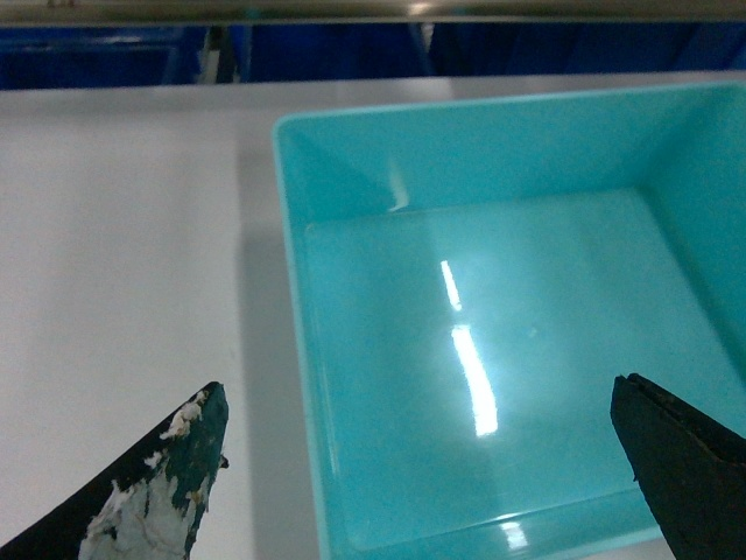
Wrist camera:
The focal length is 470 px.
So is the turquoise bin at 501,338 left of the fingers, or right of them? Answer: right
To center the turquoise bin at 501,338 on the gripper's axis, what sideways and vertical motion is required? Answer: Right by 2.9 inches and down by 4.9 inches
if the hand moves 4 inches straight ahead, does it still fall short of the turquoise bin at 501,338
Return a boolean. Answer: True
